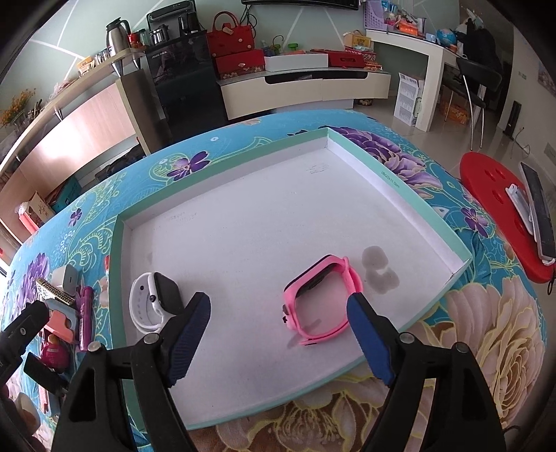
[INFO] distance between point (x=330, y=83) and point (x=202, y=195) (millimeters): 1368
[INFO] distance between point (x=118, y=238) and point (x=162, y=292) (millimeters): 112
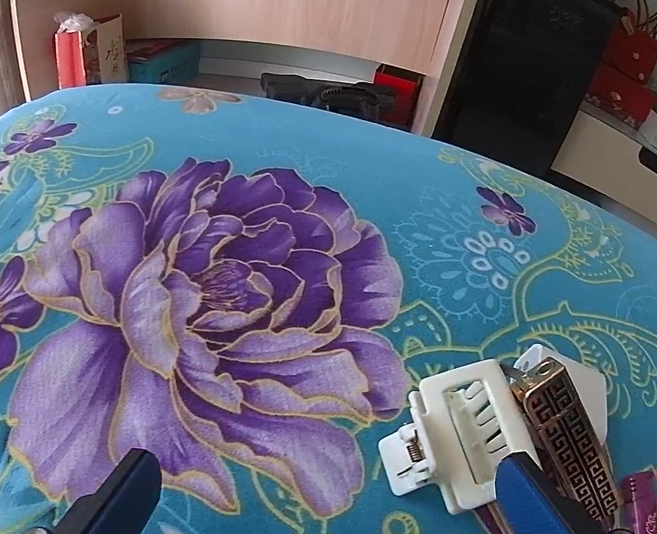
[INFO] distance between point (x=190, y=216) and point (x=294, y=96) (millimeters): 979
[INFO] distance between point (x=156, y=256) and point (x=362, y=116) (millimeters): 925
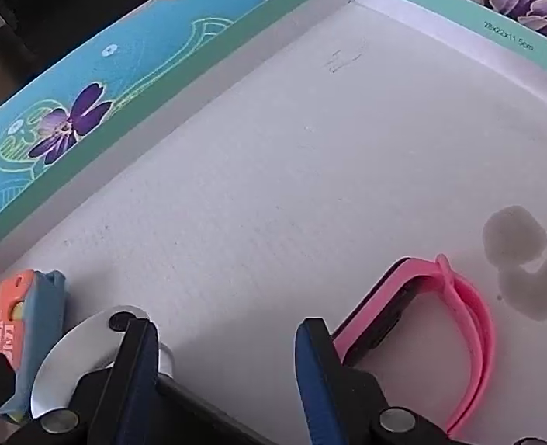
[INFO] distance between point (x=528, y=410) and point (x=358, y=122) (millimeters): 139
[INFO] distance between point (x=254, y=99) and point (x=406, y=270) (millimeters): 135
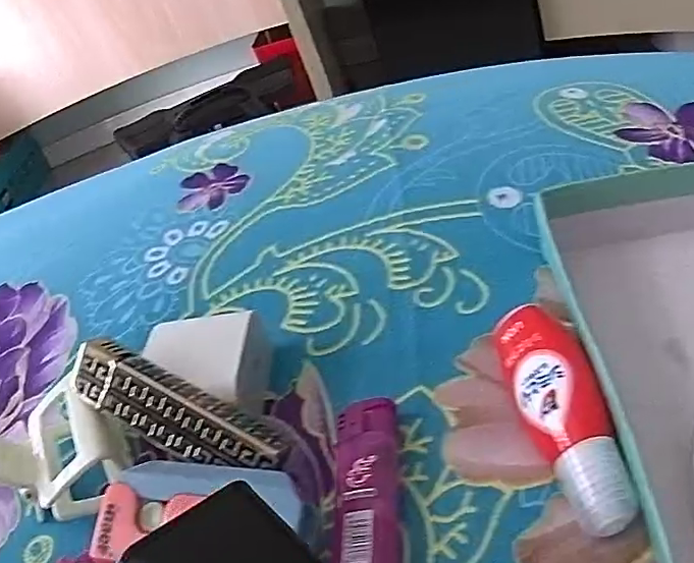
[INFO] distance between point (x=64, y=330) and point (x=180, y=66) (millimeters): 1395
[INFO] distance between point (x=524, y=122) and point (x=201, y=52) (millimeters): 1354
